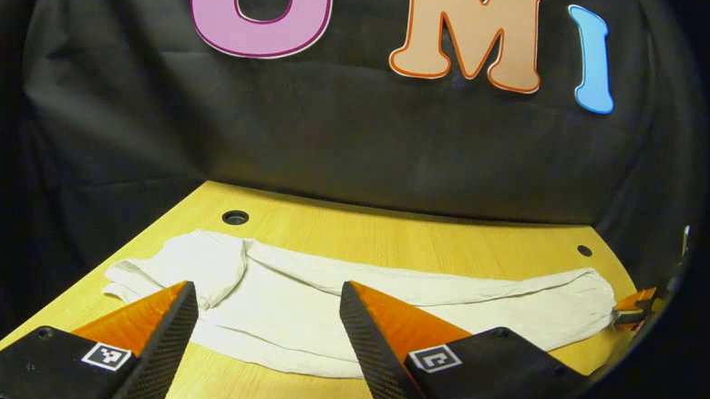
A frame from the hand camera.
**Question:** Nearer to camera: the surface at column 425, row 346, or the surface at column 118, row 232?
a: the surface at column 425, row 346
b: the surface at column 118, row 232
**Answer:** a

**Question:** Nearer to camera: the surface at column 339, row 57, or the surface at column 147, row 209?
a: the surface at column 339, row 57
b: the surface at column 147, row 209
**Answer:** a

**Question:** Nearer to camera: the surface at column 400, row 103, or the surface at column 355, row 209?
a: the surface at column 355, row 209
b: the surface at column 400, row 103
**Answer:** b

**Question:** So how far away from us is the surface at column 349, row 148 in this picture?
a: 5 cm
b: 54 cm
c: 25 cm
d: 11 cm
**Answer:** b

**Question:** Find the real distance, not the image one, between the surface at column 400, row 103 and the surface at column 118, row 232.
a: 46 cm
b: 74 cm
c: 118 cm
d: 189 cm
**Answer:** b

